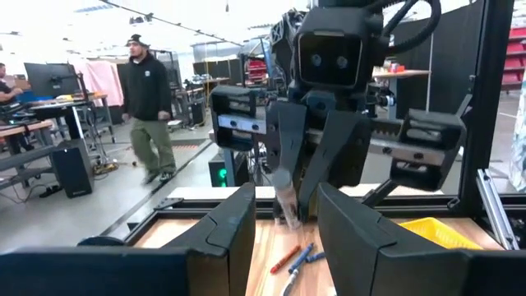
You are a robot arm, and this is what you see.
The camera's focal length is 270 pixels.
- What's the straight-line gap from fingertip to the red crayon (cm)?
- Around 44.7 cm
